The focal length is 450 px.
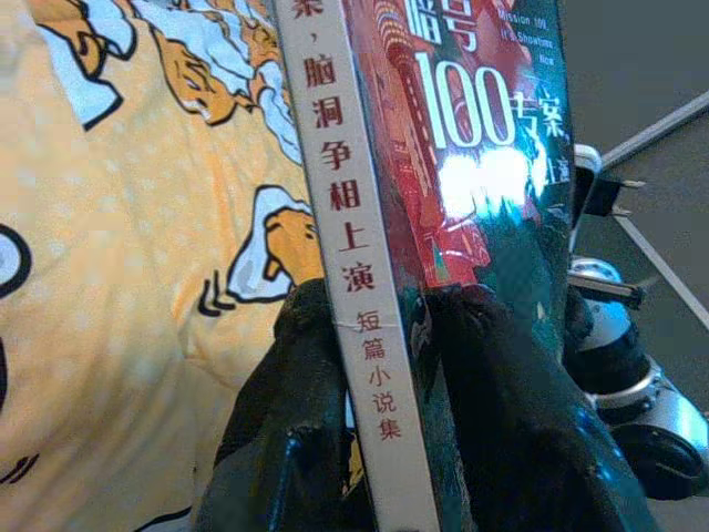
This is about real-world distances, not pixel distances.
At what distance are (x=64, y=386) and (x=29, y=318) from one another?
0.040 metres

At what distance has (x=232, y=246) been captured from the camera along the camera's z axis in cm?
38.5

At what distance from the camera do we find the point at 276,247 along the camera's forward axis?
442 mm

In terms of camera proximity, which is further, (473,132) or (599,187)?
(599,187)

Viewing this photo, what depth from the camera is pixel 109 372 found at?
25.8 centimetres

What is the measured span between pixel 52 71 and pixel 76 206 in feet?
0.362

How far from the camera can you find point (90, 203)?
0.945ft

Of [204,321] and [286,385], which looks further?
[204,321]

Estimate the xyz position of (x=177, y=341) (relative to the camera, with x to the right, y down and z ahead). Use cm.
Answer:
(-12.2, 5.3, 30.3)

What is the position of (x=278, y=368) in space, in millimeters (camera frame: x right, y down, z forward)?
(-12, 16, 69)

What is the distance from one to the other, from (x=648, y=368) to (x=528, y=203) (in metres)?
0.276

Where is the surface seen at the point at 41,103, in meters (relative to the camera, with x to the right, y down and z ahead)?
(-0.204, -0.104, 0.288)

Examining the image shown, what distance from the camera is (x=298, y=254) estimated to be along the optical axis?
468 mm

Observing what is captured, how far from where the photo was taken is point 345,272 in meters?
0.065

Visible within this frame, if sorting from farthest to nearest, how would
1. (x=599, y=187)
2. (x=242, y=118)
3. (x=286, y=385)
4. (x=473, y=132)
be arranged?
1. (x=242, y=118)
2. (x=599, y=187)
3. (x=473, y=132)
4. (x=286, y=385)

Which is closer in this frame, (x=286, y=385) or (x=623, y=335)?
(x=286, y=385)

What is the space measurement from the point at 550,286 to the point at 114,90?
1.213 ft

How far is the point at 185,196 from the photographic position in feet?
1.210

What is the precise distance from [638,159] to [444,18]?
45.80 inches

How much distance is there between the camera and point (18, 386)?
222mm

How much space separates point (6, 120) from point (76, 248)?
0.282ft

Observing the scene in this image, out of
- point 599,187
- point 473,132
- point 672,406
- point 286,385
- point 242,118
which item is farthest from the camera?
point 242,118

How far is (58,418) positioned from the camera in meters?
0.235
